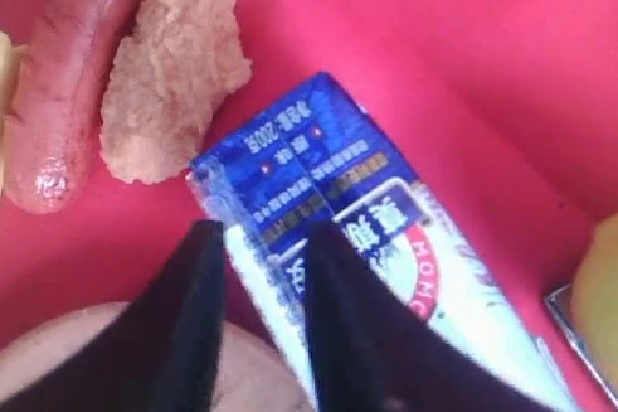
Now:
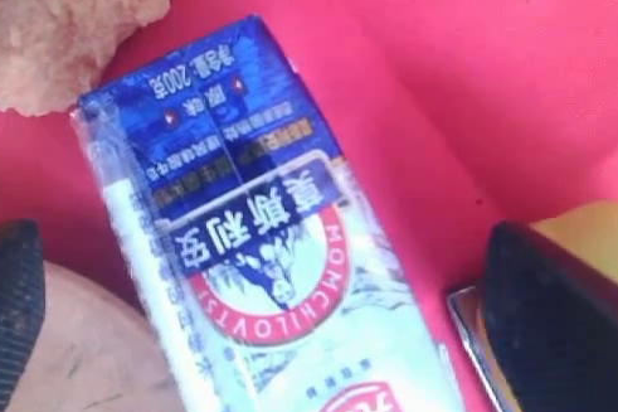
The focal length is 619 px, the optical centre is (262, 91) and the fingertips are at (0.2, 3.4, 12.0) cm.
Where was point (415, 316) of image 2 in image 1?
[507, 313]
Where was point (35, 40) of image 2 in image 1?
[148, 120]
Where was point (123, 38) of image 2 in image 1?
[217, 106]
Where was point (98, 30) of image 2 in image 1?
[197, 103]
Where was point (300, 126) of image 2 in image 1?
[376, 159]
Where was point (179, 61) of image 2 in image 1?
[266, 119]
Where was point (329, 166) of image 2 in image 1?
[408, 190]
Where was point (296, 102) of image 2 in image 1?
[370, 139]
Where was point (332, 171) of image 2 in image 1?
[412, 195]
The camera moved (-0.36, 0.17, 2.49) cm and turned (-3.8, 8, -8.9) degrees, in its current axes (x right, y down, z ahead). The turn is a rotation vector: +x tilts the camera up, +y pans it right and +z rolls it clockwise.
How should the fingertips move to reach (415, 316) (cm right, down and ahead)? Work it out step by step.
In image 1: (507, 313)
Lens distortion: small
With the camera's turn undone = (507, 313) rotated by (3.8, -8, 8.9) degrees = (376, 286)
Disparity in x = 376 - 415 = -39 px
Pixels from centre = 376 - 262 = 114 px
Depth = (focal length * move right - pixels from centre * move ahead) / disparity = (619 * (-0.36) - 114 * 2.49) / (-39) = (-222.84 - 283.86) / (-39) = -506.7 / (-39) = 13.0 cm
Right of the camera = (x - centre x) * depth / focal length = (415 - 262) * 13.0 / 619 = 3.2 cm
Down from the camera = (y - centre y) * depth / focal length = (316 - 91) * 13.0 / 619 = 4.7 cm
Offset = (right, down, depth) - fingertips = (3.2, 4.7, 13.0) - (0.2, 3.4, 12.0) = (3.0, 1.3, 1.0) cm
Between the fingers? maybe
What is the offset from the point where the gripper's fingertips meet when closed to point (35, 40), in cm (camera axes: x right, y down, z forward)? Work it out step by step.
In image 1: (148, 120)
Lens distortion: small, but the shift is too small to rely on once the turn is undone
Estimated depth ≈ 15.5 cm
Right of the camera = (x - centre x) * depth / focal length = (35 - 262) * 15.5 / 619 = -5.7 cm
Down from the camera = (y - centre y) * depth / focal length = (40 - 91) * 15.5 / 619 = -1.3 cm
Offset = (right, down, depth) - fingertips = (-5.7, -1.3, 15.5) - (0.2, 3.4, 12.0) = (-5.9, -4.7, 3.5) cm
Between the fingers? no
